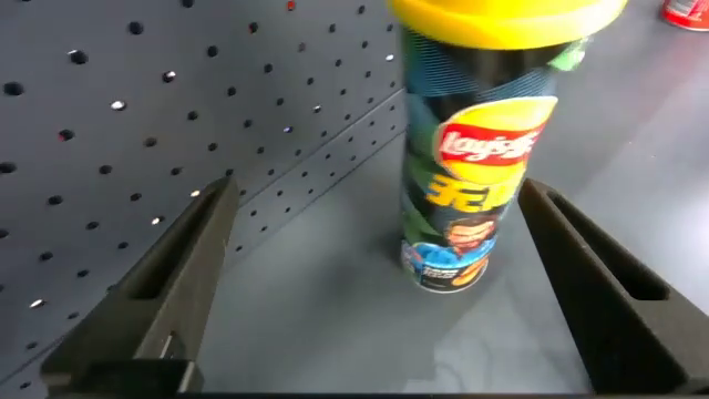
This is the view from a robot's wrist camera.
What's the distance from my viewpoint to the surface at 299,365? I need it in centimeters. 25.4
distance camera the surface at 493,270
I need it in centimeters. 27.4
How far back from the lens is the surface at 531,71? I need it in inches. 4.7
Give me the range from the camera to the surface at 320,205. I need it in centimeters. 32.6
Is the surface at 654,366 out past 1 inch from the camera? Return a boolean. true
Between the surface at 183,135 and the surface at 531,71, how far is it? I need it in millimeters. 175
